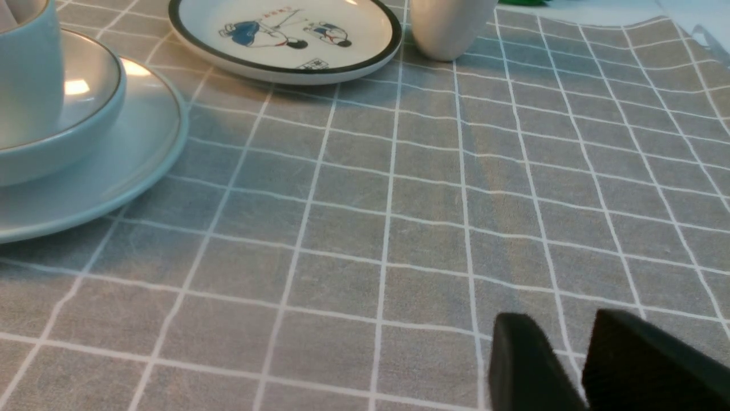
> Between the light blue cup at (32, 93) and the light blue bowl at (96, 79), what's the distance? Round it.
6 cm
